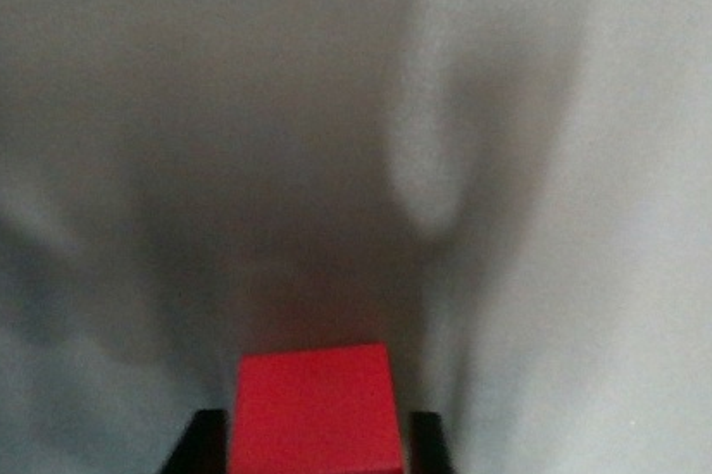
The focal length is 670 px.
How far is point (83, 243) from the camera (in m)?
0.135
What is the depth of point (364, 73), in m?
0.121
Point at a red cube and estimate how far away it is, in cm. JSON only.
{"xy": [316, 450], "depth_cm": 13.3}
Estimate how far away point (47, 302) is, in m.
0.142
